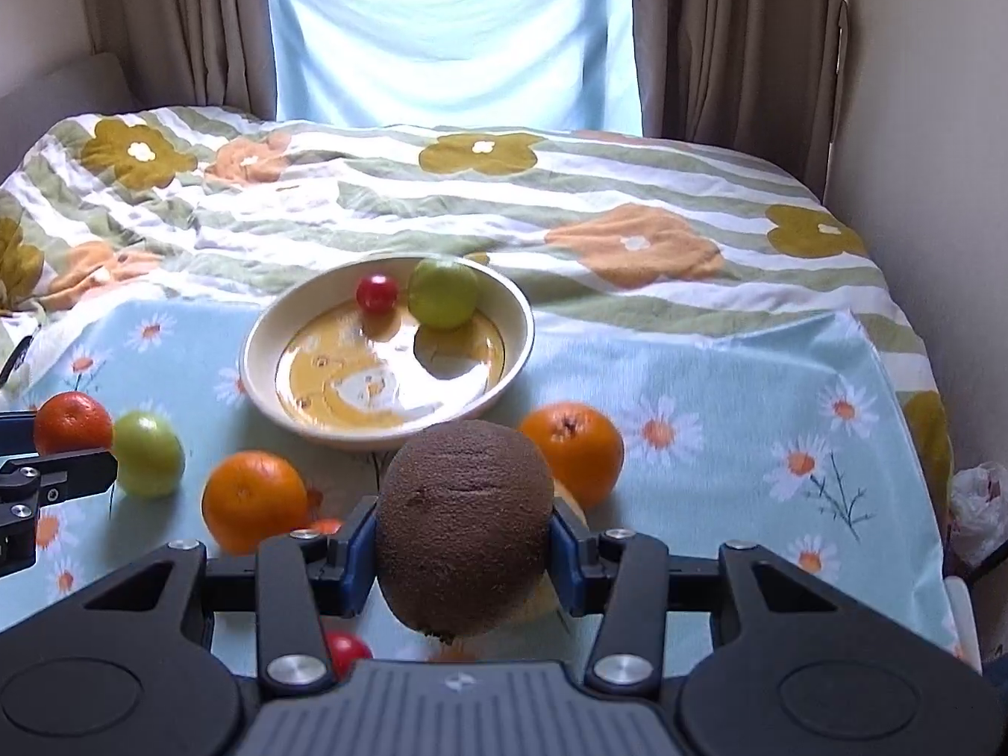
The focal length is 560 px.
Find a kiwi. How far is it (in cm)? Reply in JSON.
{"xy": [465, 492], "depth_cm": 11.9}
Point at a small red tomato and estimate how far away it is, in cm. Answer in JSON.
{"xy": [378, 289], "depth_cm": 41.8}
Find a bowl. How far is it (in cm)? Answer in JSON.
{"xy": [503, 303], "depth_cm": 39.8}
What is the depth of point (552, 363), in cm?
38.7
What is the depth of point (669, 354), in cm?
38.6
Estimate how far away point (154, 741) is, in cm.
4.0
